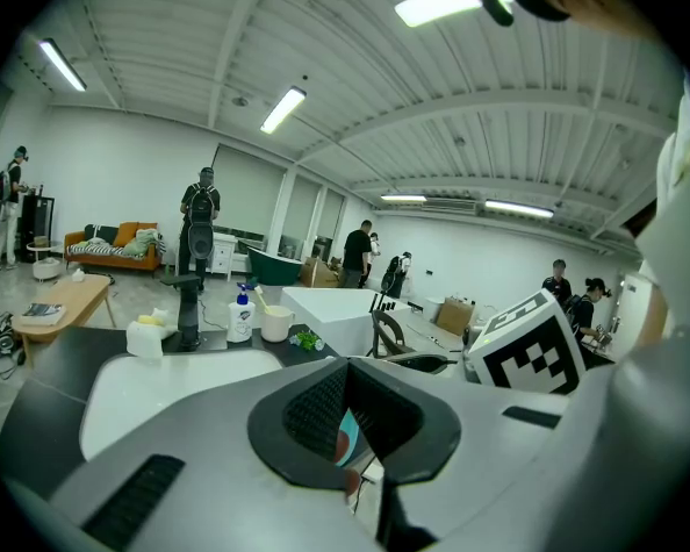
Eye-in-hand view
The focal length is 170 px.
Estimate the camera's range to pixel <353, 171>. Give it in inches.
141.0 in.

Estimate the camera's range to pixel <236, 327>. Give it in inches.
16.0 in.

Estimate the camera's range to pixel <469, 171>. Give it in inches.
88.4 in.

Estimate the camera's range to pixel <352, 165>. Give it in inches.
130.5 in.

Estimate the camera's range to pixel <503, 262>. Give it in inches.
119.9 in.

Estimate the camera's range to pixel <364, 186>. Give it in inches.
156.1 in.

